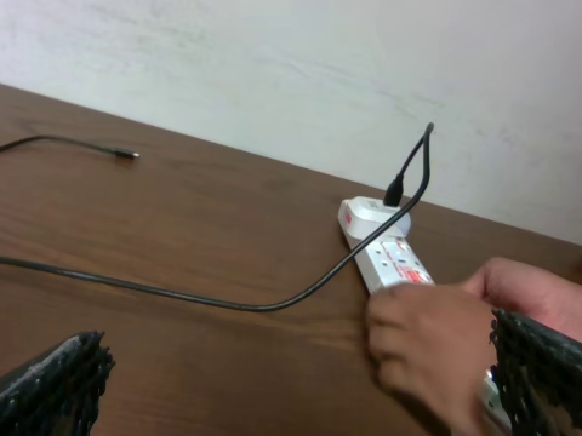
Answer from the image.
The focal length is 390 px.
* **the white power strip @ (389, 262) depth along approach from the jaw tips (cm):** 25.7
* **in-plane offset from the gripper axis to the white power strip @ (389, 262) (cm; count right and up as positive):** (+9.7, -12.7)
